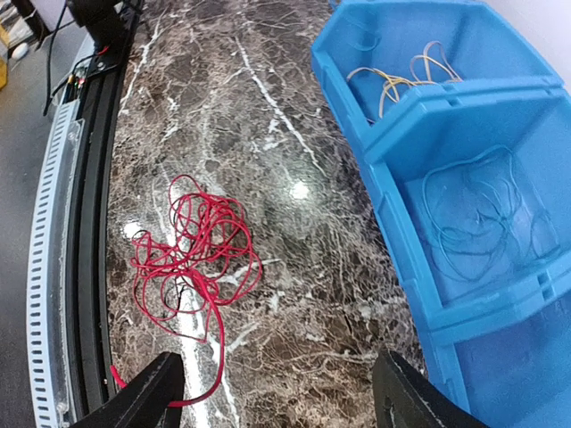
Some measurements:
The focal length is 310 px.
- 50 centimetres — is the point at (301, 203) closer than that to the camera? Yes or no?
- Yes.
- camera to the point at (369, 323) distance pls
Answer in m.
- Roughly 0.246 metres.
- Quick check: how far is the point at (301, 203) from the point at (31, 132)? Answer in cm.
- About 45.0 centimetres.
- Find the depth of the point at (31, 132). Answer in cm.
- Approximately 37.6 centimetres.
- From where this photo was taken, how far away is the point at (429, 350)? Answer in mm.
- Roughly 193 millimetres from the viewpoint.
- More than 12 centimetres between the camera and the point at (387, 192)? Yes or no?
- Yes.
